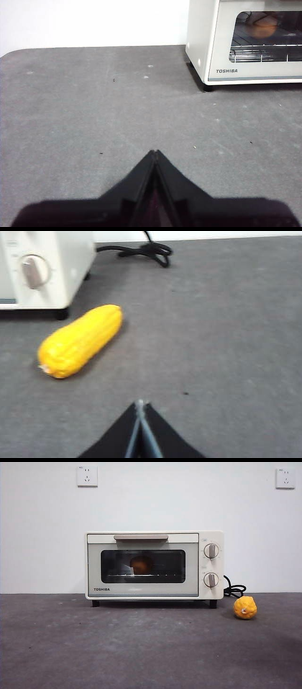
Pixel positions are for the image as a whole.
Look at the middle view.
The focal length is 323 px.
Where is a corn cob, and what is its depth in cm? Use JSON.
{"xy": [80, 340], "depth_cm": 33.4}
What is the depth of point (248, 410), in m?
0.29
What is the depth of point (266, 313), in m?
0.44
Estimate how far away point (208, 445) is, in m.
0.26
